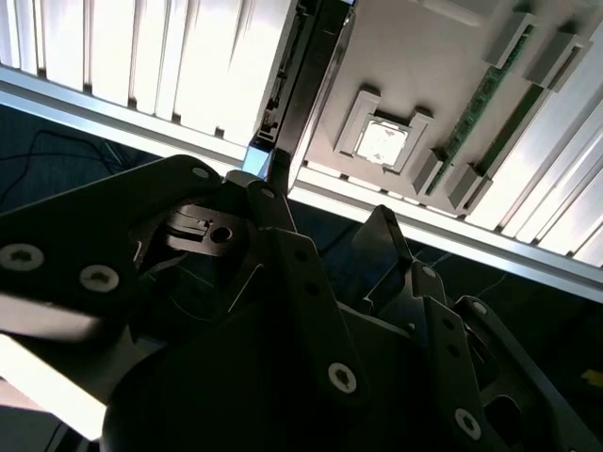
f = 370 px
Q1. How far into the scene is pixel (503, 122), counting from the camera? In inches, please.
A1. Close to 11.7 inches.

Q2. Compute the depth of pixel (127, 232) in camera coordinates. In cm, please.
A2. Its depth is about 7.6 centimetres.

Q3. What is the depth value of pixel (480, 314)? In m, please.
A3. It's about 0.112 metres away.

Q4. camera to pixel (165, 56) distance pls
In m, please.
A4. Maybe 0.302 metres.

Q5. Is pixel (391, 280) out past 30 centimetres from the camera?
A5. no

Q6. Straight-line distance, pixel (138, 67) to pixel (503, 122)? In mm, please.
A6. That's roughly 303 millimetres.

